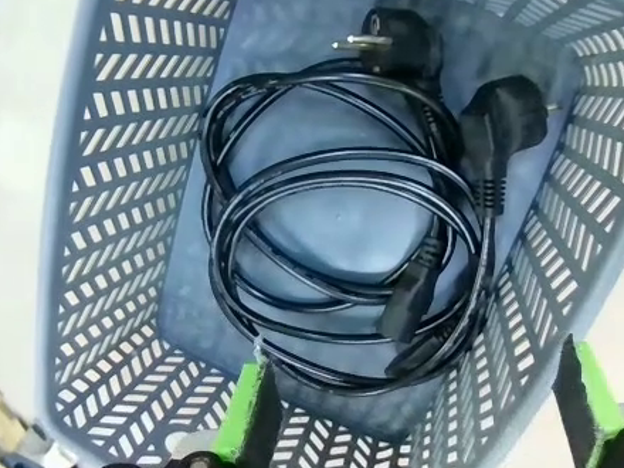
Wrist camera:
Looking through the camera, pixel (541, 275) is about 21.7 centimeters away.
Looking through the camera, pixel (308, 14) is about 26.9 centimeters away.
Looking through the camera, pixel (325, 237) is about 30.7 centimeters away.
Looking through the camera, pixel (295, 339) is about 33.5 centimeters away.
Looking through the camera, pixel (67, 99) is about 19.1 centimeters away.
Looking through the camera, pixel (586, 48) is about 21.2 centimeters away.
